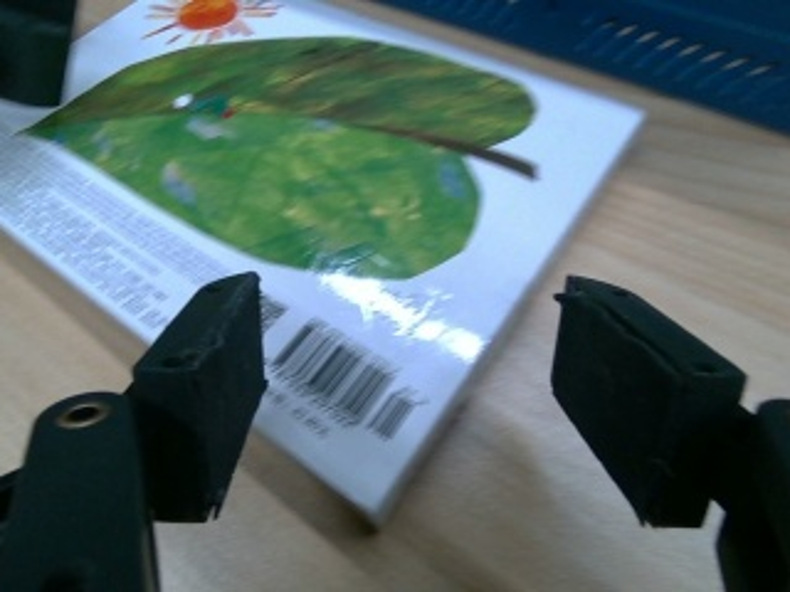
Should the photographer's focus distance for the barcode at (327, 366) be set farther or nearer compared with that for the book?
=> nearer
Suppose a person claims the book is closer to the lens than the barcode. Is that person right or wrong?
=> wrong
